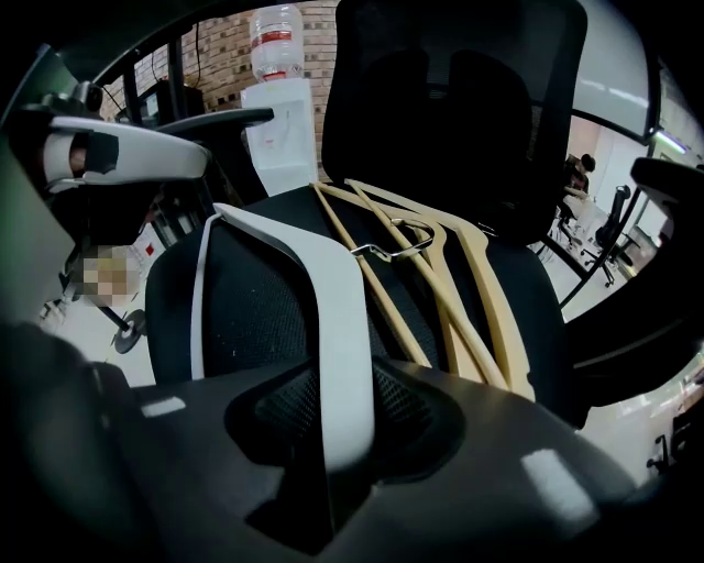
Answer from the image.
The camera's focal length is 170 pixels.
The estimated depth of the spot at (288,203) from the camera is 261 millimeters.
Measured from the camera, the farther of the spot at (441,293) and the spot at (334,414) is the spot at (441,293).
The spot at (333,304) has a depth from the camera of 103 millimeters.
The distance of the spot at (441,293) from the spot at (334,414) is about 112 millimeters.
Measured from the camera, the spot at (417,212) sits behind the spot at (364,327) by 137 millimeters.
